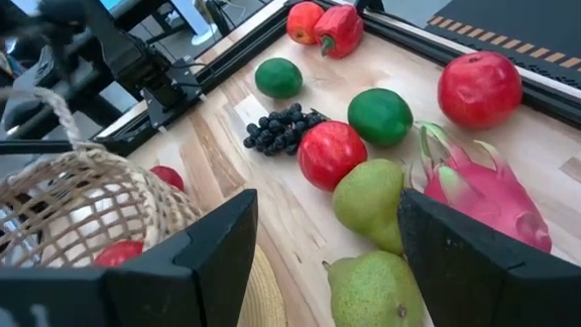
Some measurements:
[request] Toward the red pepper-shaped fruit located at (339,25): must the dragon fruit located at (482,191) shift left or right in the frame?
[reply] left
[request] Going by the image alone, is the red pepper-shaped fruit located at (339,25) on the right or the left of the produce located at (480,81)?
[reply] left
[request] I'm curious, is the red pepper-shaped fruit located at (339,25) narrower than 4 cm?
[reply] no
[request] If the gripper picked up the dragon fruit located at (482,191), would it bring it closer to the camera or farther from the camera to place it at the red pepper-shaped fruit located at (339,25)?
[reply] farther
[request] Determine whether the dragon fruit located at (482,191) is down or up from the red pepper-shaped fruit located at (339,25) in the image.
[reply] down
